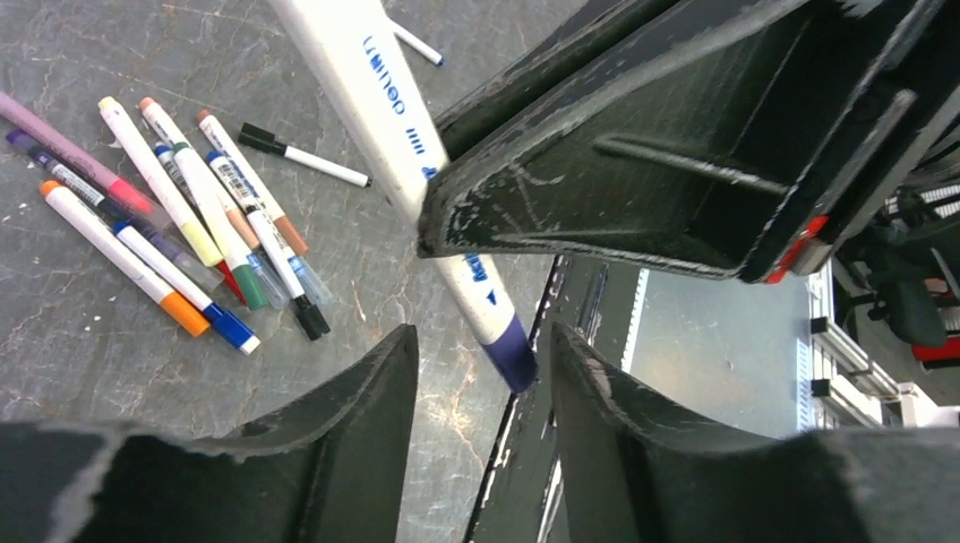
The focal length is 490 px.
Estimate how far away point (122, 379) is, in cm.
28.6
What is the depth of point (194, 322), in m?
0.308
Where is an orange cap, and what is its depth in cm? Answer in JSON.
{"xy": [174, 304], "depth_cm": 30.4}
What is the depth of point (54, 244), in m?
0.286
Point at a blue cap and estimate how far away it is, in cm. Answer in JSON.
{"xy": [228, 325], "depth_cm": 31.6}
